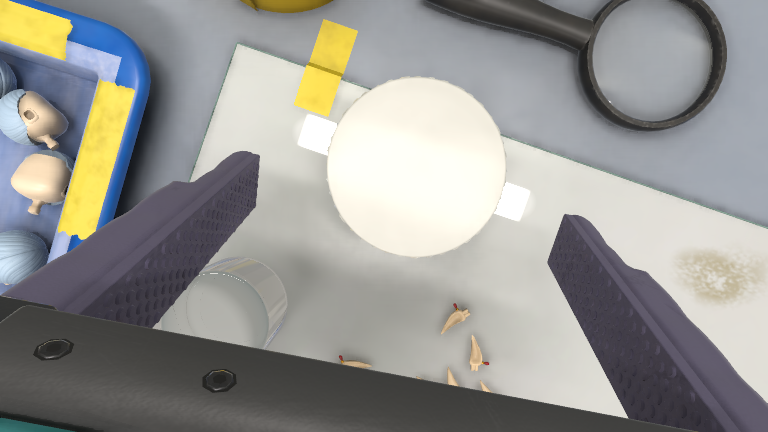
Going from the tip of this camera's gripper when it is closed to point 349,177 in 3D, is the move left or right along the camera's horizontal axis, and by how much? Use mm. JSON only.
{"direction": "left", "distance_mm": 26}

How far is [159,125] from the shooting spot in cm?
29.7

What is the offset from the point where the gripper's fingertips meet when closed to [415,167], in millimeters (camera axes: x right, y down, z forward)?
(5, -20, 24)

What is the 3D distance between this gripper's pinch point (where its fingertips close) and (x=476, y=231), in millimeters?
44

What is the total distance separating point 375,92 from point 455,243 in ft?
0.266

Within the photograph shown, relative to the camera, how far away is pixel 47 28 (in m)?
0.259

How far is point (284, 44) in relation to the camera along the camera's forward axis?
29.5 centimetres

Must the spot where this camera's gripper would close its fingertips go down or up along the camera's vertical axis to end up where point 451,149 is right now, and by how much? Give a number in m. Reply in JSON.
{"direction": "up", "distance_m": 0.029}

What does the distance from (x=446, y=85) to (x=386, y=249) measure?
0.271 feet

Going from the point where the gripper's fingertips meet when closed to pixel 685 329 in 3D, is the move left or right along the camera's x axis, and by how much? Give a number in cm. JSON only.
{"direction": "right", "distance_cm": 7.1}

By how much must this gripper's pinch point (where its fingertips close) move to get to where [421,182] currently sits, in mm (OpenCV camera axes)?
(8, -13, 24)

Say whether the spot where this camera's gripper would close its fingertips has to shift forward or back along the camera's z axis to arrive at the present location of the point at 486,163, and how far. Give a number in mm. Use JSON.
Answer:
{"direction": "forward", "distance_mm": 24}

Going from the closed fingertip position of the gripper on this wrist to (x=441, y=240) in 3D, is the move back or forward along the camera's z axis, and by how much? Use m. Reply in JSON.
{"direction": "forward", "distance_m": 0.025}

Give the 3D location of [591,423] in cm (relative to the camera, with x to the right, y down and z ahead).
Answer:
(3.2, 3.2, 7.6)

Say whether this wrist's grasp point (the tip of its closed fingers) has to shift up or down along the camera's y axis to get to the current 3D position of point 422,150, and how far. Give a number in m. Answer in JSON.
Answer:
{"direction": "up", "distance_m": 0.028}

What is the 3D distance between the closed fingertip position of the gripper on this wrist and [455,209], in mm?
35

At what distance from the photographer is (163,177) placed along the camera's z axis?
299 millimetres

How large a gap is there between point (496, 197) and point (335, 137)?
0.082 metres

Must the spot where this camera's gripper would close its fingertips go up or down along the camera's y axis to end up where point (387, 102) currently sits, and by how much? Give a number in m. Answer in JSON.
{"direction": "up", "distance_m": 0.051}

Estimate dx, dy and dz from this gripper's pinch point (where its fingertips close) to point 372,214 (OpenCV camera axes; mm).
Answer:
(-15, 2, 25)
